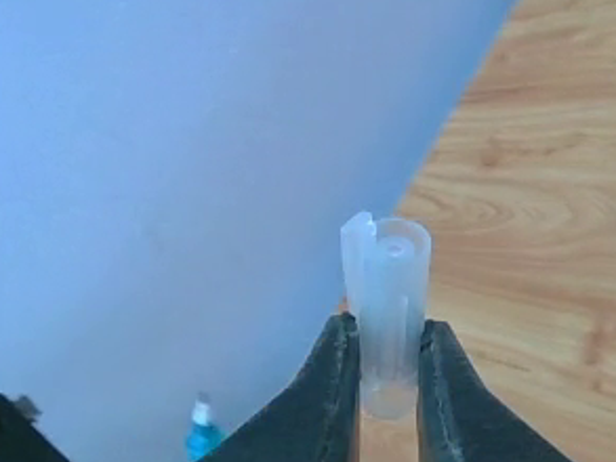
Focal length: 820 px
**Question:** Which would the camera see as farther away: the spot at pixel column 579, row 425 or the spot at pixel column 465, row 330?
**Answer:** spot at pixel column 465, row 330

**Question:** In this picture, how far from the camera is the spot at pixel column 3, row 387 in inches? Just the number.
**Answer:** 29.1

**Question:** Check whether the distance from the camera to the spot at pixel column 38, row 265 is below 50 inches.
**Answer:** yes

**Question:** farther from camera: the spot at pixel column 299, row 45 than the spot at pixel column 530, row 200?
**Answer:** yes

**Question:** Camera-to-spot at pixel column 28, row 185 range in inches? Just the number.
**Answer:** 28.7

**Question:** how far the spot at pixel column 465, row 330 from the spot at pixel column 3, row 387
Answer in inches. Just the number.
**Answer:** 15.9

